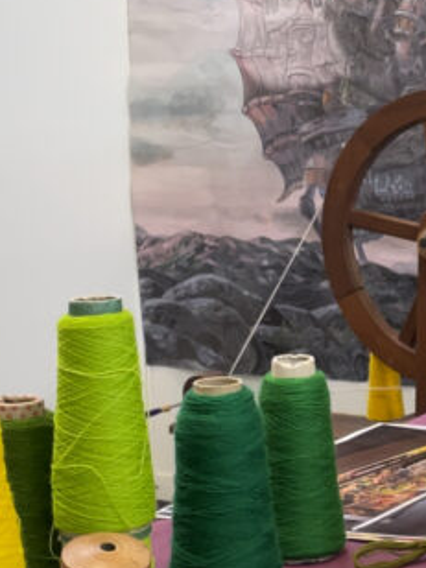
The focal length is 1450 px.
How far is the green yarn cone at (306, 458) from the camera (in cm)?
150.9
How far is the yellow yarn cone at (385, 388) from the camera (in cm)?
308.0
